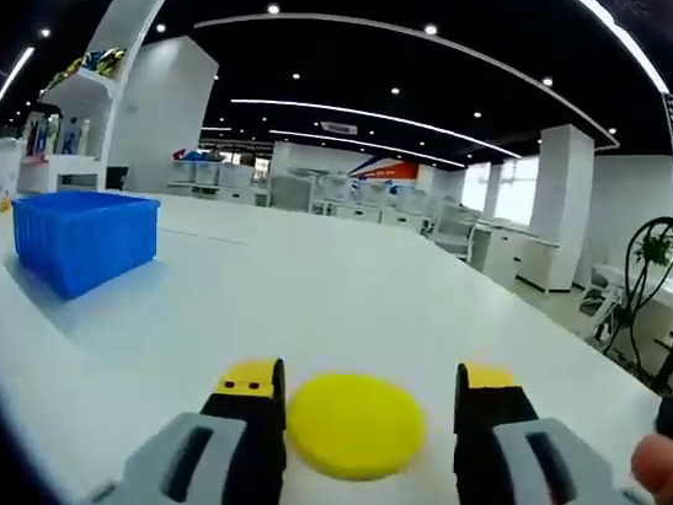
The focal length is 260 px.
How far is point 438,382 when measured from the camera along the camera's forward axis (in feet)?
0.49

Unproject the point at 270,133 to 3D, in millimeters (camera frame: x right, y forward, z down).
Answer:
(-1529, 5170, -2590)

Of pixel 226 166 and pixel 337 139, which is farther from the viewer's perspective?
pixel 337 139

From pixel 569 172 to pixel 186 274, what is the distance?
4.27m

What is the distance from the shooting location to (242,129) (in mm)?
5190

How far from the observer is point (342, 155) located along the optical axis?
5.20 m

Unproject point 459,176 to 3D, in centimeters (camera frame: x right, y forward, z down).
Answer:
(267.8, 506.1, -167.4)

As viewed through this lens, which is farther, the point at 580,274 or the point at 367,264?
the point at 580,274

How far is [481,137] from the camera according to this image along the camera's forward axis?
4.37 metres

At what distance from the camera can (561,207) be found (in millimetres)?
2636

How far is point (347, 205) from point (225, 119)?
15.212 feet

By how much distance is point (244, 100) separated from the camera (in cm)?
454.2

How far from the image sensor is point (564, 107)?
2167 mm

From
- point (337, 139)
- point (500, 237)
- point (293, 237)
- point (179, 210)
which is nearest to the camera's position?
point (293, 237)

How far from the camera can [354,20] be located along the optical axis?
6.159ft

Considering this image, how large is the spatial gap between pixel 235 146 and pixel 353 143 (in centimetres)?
272.5
